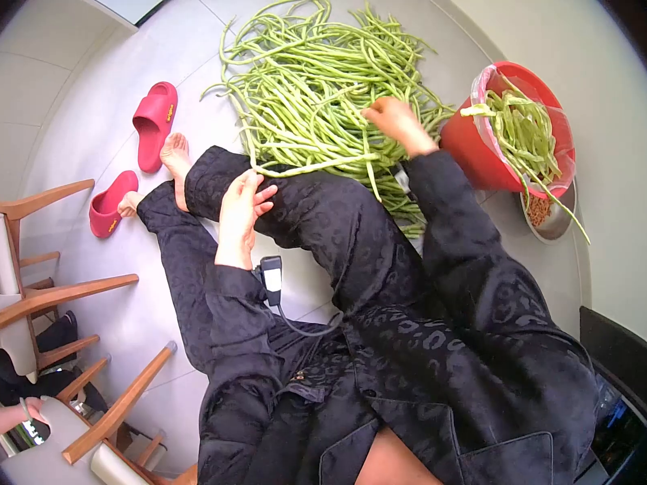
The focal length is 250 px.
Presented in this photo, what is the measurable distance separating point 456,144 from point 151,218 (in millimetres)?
713

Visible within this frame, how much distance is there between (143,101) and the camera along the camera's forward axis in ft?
1.563

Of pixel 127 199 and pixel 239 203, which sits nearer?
pixel 239 203

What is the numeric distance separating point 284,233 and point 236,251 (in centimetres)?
11.4

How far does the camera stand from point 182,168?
488 millimetres

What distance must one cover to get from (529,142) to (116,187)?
1.030 meters

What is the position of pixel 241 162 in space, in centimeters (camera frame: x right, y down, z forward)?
(-18.5, -18.4, 52.3)

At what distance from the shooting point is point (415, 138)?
314 mm

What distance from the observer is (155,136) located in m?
0.510

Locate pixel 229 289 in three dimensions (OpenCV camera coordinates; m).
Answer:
(-0.121, 0.060, 0.299)

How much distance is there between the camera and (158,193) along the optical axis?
51.2 cm

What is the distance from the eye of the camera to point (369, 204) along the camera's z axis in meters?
0.368

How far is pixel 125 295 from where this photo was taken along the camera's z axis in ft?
2.043

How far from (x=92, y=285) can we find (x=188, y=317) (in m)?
0.385

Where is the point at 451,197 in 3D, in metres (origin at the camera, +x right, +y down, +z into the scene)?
(0.163, -0.058, 0.282)

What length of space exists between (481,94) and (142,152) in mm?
785

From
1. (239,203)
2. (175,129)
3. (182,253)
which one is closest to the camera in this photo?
(239,203)

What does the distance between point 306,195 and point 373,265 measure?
147 mm

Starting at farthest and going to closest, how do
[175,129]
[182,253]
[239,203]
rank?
1. [175,129]
2. [182,253]
3. [239,203]

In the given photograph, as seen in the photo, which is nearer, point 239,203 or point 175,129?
point 239,203

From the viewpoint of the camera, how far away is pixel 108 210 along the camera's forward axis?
55.9cm

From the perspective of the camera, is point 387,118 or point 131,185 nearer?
point 387,118

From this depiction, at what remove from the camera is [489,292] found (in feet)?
0.685
